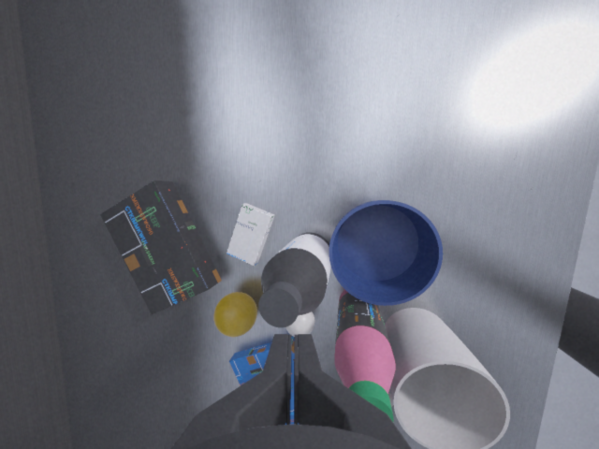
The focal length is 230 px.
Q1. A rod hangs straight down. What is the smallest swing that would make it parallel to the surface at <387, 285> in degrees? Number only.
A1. 8

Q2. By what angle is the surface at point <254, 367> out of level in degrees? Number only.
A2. 0

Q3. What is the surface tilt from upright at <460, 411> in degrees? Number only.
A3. 2

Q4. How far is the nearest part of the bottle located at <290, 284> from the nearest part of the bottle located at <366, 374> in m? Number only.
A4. 0.03

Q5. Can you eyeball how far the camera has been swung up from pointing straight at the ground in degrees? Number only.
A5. 14

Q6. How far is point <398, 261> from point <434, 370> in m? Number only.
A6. 0.14

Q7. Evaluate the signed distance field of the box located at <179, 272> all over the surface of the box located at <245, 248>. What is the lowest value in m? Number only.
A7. 0.04

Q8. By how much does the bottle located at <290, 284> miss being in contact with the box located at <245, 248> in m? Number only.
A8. 0.03

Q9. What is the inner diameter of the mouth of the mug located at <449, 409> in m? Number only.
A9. 0.08

